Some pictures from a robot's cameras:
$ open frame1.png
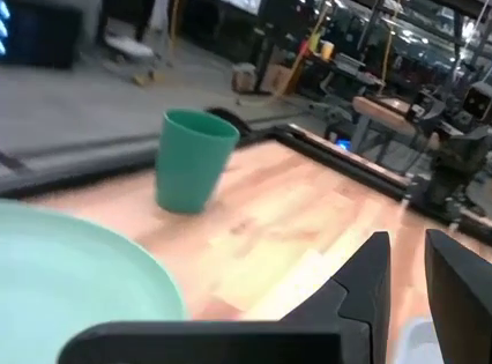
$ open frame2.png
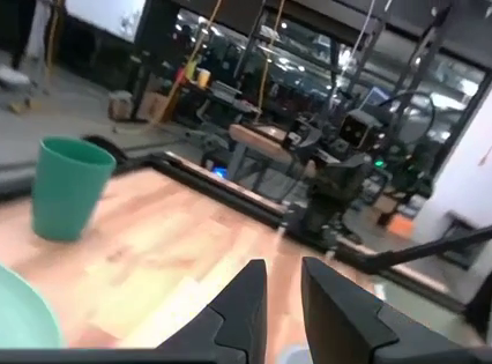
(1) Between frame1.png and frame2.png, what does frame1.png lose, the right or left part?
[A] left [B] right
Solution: [B] right
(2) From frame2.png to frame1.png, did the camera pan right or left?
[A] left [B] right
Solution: [A] left
